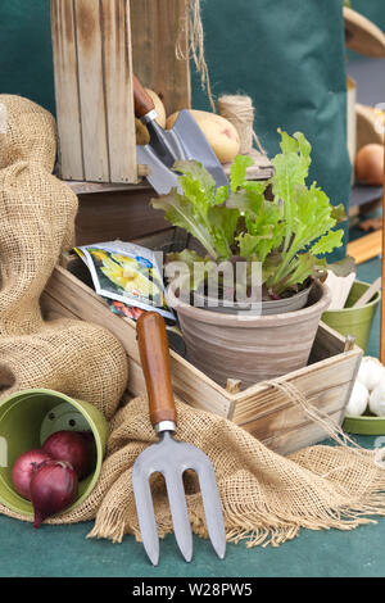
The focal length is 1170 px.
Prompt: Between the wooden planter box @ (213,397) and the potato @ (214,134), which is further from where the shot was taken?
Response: potato

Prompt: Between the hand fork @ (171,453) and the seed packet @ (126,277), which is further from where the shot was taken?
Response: seed packet

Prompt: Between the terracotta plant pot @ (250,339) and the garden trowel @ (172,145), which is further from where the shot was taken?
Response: garden trowel

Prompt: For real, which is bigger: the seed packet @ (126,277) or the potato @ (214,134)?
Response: seed packet

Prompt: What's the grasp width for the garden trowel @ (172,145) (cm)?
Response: 10

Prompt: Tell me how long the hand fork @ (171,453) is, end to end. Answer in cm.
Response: 27

